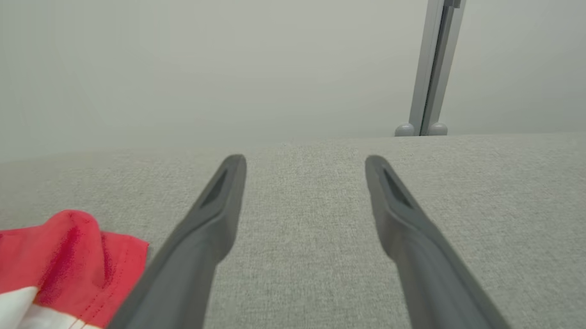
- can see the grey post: Yes
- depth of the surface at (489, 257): 189 millimeters
